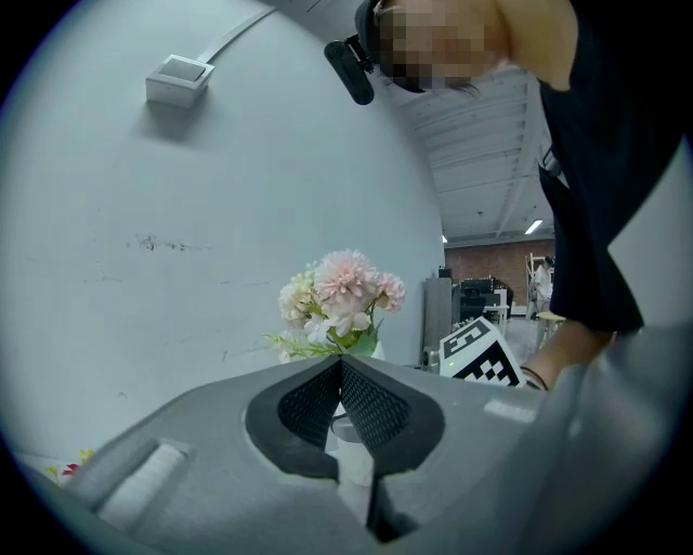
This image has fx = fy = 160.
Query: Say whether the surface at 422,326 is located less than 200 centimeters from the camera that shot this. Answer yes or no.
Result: yes
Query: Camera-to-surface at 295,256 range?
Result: From the lens, the surface at 295,256 is about 28.8 centimeters away.
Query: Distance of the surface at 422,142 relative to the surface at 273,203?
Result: The 3D distance between the surface at 273,203 and the surface at 422,142 comes to 194.5 centimeters.
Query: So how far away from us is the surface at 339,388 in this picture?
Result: In camera coordinates, the surface at 339,388 has a depth of 9.9 centimeters.
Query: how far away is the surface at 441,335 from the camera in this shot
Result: The estimated depth of the surface at 441,335 from the camera is 75.2 centimeters.
